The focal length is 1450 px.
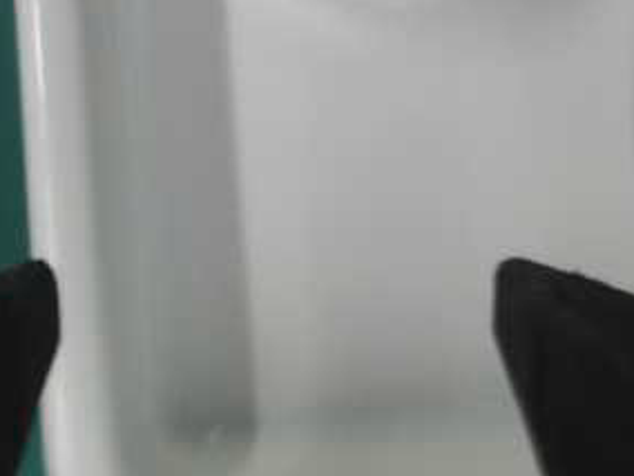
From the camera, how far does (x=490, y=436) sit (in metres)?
0.268

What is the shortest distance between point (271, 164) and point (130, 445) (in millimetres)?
66

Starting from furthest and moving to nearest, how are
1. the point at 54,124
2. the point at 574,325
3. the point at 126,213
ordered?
the point at 126,213, the point at 54,124, the point at 574,325

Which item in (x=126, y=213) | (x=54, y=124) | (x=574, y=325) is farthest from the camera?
(x=126, y=213)

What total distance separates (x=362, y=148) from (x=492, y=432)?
58 mm

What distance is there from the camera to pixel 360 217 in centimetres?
26.6

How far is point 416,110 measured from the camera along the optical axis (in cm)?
27.0

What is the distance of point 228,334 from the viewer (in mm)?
257

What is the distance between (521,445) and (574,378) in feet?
0.456

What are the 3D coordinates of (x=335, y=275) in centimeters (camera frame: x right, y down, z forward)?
(0.3, 0.7, 26.4)

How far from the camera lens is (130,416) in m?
0.224

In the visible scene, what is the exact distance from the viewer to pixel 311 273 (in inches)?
10.34

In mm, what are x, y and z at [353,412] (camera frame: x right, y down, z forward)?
(7, 31, 262)

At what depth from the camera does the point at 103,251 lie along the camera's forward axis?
21.4cm

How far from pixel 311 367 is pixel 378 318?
0.016 meters

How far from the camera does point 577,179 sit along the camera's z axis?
280 millimetres

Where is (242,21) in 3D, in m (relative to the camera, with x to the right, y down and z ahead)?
(-0.013, -0.039, 0.261)

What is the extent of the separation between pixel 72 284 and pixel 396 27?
3.57 inches

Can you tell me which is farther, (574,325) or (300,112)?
(300,112)

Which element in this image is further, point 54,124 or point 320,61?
point 320,61

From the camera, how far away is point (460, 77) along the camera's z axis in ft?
0.897

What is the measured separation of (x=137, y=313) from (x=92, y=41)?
5.0 centimetres

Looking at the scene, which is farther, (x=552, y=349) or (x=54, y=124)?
(x=54, y=124)
